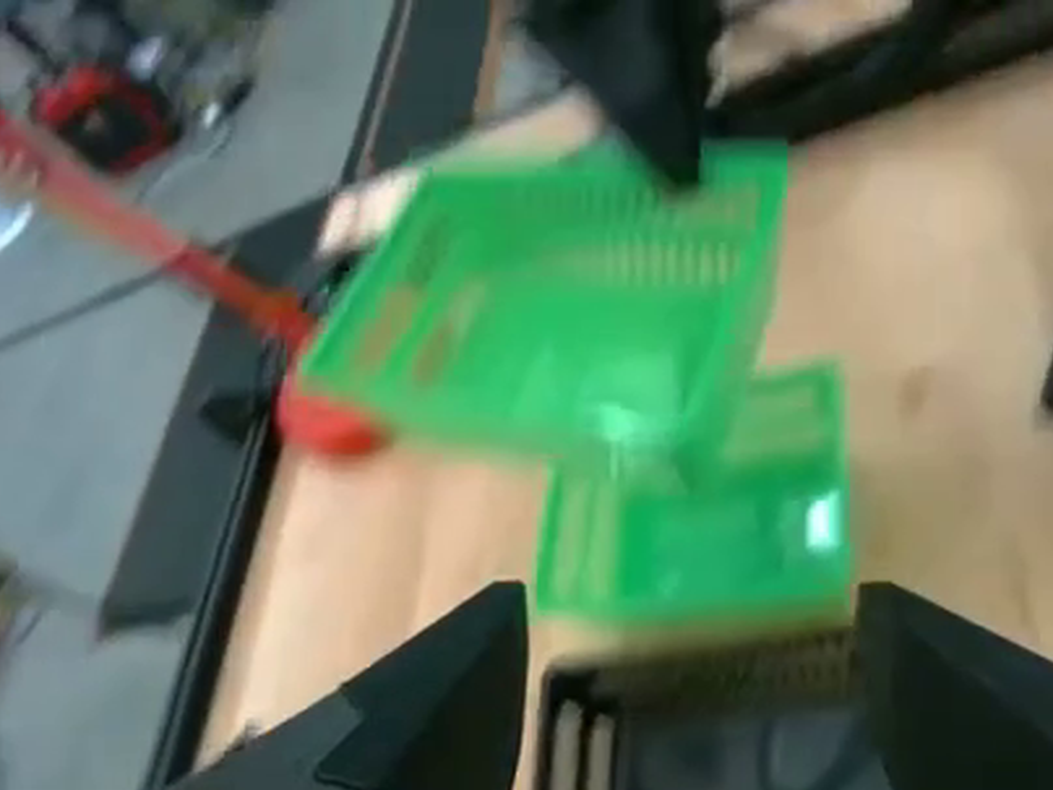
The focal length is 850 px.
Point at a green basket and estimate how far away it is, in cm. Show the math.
Position in the image: (728, 548)
Edge pixels: (548, 505), (847, 489)
Size in pixels = sqrt((847 - 548)^2 + (505 - 489)^2) = 299 px
True size ≈ 14.9 cm
Depth = focal length * true size / size in pixels = 850 * 14.9 / 299 = 42.4 cm
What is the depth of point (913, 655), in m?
0.09
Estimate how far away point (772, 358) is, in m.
0.49
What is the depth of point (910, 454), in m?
0.41
